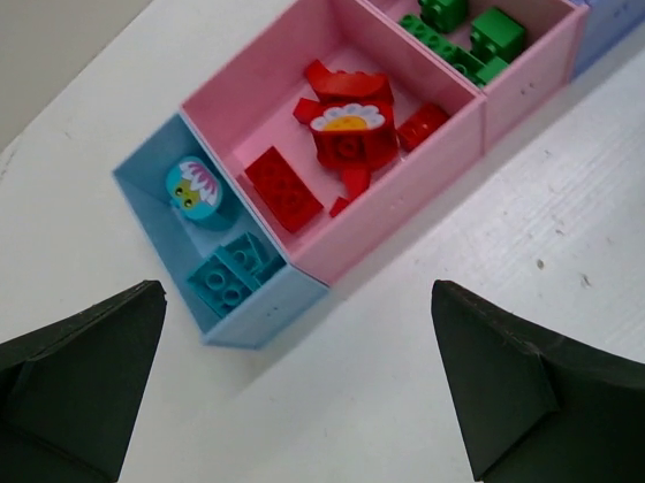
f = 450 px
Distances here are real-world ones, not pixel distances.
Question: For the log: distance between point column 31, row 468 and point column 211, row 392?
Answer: They're about 276 millimeters apart.

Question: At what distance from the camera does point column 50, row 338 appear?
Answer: The depth is 94 millimeters.

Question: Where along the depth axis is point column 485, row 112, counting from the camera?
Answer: That's 273 millimeters.

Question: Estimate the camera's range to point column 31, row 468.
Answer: Roughly 81 millimeters.

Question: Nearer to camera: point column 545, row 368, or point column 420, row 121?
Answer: Point column 545, row 368, it seems.

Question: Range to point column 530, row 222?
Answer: About 302 millimeters.

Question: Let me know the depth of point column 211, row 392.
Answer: The depth is 344 millimeters.

